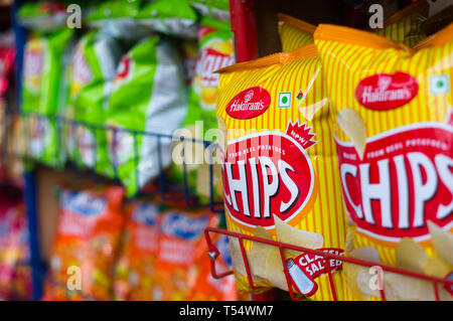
Sanity check: how long is the green snack packet at (204, 107) really? Round it.
Answer: Around 8 inches.
Along the viewing direction, how far away is the green snack packet at (204, 107)? Round it.
Answer: Around 34 inches.
Give me the longest visible dimension of the striped yellow packaging at (283, 171). Round it.
Answer: Around 8 inches.
Identify whichever of the orange snack packet at (86, 244) and the striped yellow packaging at (283, 171) lies farther from the camera.
Answer: The orange snack packet.
